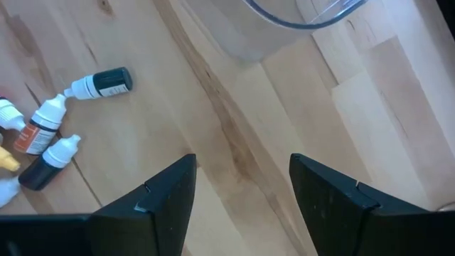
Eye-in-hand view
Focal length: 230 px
<question>the yellow-tipped bottle less than 100 mm from the end effector fingertips
1: No 2: Yes</question>
<answer>1</answer>
<question>State whether the white cap @ column 57, row 155 appears left or right of the gripper.
1: left 2: right</question>
<answer>1</answer>
<question>What's the remaining forward stroke to the white cap @ column 57, row 155?
1: 57 mm 2: 112 mm</question>
<answer>1</answer>
